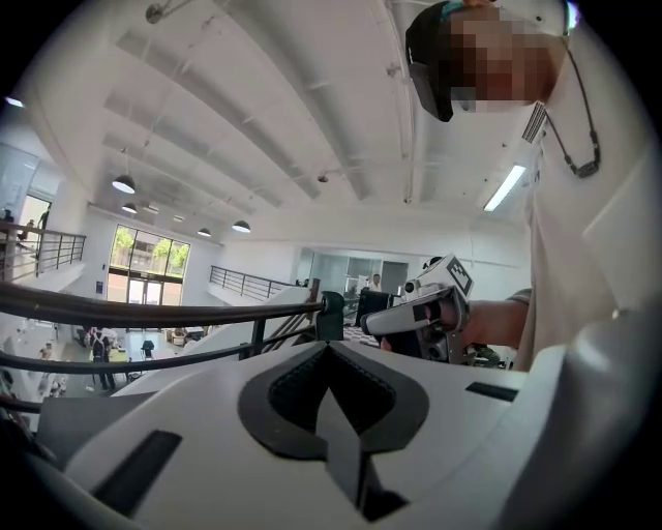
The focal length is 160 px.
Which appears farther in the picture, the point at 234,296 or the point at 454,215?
the point at 234,296

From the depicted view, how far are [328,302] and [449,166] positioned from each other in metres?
3.050

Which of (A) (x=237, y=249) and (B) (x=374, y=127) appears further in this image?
(A) (x=237, y=249)

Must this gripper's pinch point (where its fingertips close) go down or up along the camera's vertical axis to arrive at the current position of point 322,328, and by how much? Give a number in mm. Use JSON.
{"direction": "down", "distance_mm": 388}

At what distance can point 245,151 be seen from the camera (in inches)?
110.71

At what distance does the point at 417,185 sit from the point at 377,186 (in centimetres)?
100.8

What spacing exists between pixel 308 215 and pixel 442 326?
187.36 inches

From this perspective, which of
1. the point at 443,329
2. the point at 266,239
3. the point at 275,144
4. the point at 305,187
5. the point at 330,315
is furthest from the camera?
the point at 266,239

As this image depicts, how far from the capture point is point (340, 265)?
18.699 ft

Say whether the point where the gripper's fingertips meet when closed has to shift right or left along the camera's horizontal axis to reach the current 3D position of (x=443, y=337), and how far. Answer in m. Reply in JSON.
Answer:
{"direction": "right", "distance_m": 0.139}

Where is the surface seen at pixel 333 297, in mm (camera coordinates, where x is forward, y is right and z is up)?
(1206, 52, -257)

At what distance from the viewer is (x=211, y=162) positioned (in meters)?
2.896

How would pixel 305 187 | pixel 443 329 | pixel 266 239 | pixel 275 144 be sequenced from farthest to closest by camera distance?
pixel 266 239 > pixel 305 187 > pixel 275 144 > pixel 443 329

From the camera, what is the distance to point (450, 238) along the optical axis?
2865 mm

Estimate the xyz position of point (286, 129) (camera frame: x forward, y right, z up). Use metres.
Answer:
(2.264, -0.742, 2.456)

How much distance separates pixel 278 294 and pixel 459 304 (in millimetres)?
3100

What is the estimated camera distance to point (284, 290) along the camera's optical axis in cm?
316.6

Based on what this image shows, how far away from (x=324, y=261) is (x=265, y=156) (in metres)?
4.049

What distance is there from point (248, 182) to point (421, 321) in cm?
506.4

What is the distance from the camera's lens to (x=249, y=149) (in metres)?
2.755

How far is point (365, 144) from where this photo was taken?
230.1 cm

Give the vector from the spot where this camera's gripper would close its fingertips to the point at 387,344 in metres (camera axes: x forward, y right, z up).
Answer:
(0.074, 0.071, -0.050)

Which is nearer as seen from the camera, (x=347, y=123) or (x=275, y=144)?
(x=347, y=123)

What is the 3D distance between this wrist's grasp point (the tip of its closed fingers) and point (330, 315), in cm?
113.1

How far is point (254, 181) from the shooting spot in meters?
3.988

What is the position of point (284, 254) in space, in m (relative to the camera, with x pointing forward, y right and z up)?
(4.847, -1.332, 0.343)

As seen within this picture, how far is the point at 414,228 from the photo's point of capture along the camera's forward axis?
326.2cm
